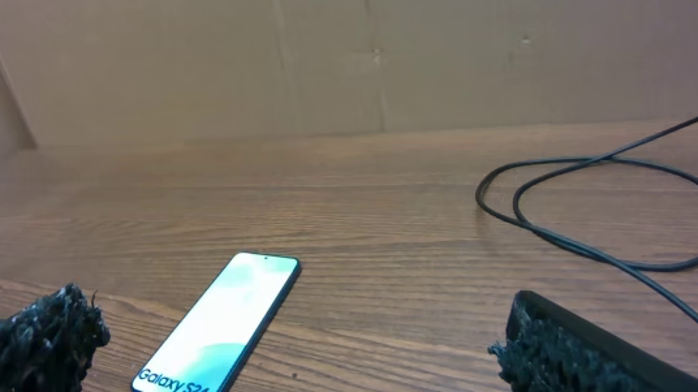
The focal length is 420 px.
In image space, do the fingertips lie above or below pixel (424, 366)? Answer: above
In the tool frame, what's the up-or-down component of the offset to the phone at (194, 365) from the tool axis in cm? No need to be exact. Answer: down by 21
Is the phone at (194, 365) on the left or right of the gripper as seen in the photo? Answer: left
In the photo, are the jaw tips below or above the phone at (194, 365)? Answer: above
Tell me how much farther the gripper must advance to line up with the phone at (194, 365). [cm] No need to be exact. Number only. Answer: 16
